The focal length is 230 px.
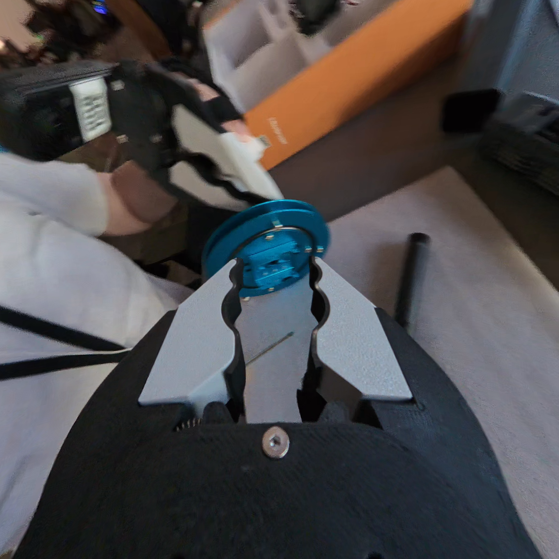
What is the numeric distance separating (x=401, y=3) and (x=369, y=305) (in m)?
0.32

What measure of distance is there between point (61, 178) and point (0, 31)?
680.2 centimetres

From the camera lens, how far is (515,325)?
175 mm

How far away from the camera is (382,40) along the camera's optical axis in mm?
250

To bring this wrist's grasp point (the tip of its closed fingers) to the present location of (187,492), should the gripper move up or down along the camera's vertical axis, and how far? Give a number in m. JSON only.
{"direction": "down", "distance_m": 0.053}

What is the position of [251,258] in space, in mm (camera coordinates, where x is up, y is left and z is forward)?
(18, 24, 201)

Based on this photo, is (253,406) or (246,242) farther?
(253,406)

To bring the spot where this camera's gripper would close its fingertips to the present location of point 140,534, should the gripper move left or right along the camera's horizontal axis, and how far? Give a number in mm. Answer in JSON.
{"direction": "left", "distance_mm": 21}

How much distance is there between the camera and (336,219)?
10.91 inches

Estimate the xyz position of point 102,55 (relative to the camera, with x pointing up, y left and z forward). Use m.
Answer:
(4.015, 3.171, 4.198)

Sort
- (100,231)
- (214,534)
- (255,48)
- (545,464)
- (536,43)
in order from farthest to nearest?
(255,48), (100,231), (536,43), (545,464), (214,534)

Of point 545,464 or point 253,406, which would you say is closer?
point 545,464

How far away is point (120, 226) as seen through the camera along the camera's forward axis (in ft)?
1.36

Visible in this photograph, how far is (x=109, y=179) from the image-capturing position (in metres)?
0.40

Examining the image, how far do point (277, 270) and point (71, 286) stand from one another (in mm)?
254

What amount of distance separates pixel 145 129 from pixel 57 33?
23.323ft

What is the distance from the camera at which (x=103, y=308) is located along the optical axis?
0.30 m

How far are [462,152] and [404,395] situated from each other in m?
0.28

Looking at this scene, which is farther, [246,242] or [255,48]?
[255,48]

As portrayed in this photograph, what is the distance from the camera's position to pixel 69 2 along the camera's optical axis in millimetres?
4182

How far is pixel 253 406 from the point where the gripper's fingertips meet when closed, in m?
0.17

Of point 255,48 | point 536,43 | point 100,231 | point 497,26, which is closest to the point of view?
point 497,26

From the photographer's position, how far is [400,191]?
0.25m

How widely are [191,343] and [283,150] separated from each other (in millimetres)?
333

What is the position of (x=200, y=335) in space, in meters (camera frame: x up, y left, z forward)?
(-0.019, 0.028, 0.081)

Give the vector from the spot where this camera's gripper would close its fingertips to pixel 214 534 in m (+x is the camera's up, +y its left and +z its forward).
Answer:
(-0.056, 0.009, -0.114)

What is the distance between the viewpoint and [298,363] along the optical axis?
23.9 centimetres
